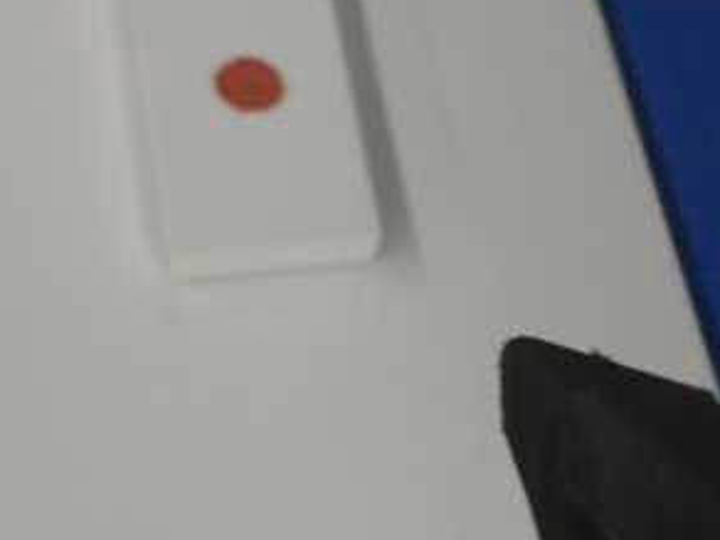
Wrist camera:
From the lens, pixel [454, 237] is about 45.0 cm away.
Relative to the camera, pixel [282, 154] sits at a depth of 44.1 cm.
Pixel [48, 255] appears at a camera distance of 43.9 cm.
